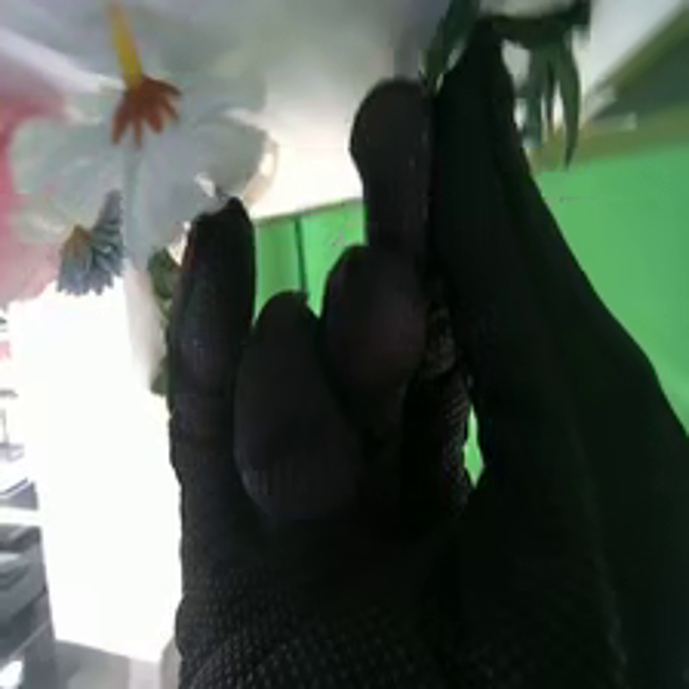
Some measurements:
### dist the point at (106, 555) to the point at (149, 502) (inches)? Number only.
17.0

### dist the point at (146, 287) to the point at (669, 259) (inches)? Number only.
119.6

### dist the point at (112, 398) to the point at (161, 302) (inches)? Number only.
21.2

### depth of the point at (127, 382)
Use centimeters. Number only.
264.5

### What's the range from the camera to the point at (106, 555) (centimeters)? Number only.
275.1

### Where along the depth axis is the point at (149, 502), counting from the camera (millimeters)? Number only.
2734

